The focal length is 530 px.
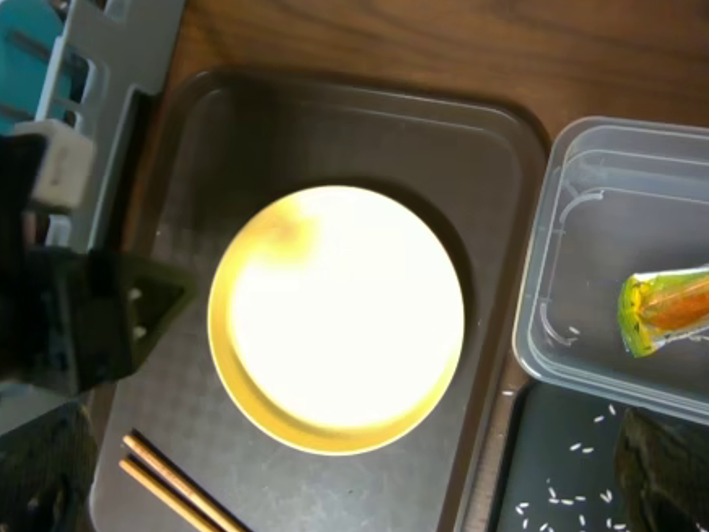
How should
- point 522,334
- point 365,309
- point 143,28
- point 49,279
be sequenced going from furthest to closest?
point 143,28
point 365,309
point 522,334
point 49,279

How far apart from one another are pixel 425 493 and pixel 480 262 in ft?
0.533

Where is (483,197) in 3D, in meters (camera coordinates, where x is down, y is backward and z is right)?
(-0.048, -0.369, 0.090)

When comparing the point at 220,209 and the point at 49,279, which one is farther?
the point at 220,209

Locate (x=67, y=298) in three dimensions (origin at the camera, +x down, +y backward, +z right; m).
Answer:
(0.014, -0.232, -0.127)

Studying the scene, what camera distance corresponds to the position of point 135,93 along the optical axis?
16.61 inches

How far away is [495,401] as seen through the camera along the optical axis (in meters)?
0.354

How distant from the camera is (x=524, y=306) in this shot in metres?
0.353

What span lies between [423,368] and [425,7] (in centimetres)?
26.7

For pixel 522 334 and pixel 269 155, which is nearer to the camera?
pixel 522 334

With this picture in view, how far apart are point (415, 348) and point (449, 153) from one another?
0.141 metres

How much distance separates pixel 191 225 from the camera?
0.427 meters

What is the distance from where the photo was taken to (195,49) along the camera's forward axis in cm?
44.1

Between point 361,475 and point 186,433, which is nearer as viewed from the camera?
point 361,475

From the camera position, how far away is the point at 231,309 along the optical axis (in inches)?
16.13

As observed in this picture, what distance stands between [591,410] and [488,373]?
6.8cm

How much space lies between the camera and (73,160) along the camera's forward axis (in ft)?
0.859

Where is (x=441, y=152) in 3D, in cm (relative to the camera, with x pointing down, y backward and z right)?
(-8.2, -38.0, 6.3)

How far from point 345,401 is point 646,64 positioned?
30.9cm

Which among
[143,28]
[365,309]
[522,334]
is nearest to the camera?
[522,334]

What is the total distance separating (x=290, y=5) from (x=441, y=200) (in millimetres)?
205

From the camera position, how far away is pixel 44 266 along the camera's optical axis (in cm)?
23.6

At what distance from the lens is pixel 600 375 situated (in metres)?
0.339
